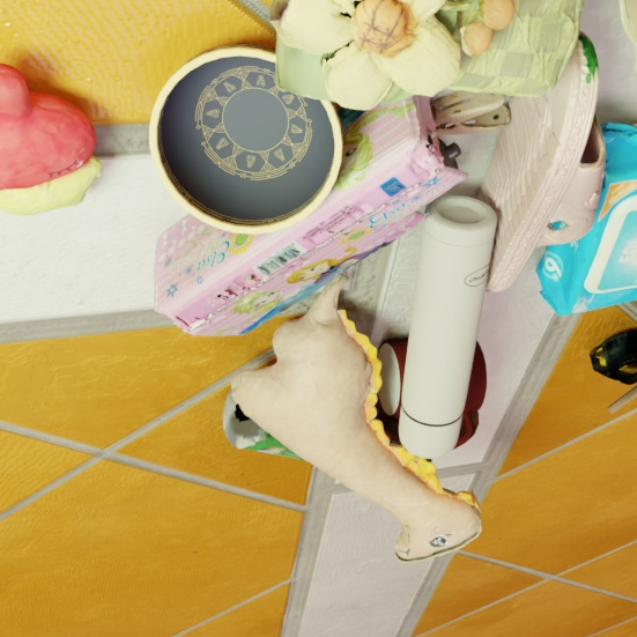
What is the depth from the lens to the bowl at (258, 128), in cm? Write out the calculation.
Edges: (148, 139), (343, 140)
True size parallel to the image plane ≈ 11.9 cm
Apparent size = √((343 - 148)² + (140 - 139)²) = 195 px
Focal length ≈ 1060 px
Distance from the camera = focal length · true size / apparent size = 1060 · 11.9 / 195 = 64.7 cm
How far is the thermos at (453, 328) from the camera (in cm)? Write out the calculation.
Edges: (465, 195), (422, 457)
True size parallel to the image plane ≈ 20.5 cm
Apparent size = √((465 - 422)² + (457 - 195)²) = 266 px
Distance from the camera = focal length · true size / apparent size = 1060 · 20.5 / 266 = 81.7 cm
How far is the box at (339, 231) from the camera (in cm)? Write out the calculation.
Edges: (156, 308), (440, 144)
True size parallel to the image plane ≈ 22.6 cm
Apparent size = √((440 - 156)² + (308 - 144)²) = 328 px
Distance from the camera = focal length · true size / apparent size = 1060 · 22.6 / 328 = 73.0 cm
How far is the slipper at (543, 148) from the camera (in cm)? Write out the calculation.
Edges: (584, 35), (491, 291)
True size parallel to the image plane ≈ 19.3 cm
Apparent size = √((584 - 491)² + (291 - 35)²) = 272 px
Distance from the camera = focal length · true size / apparent size = 1060 · 19.3 / 272 = 75.2 cm
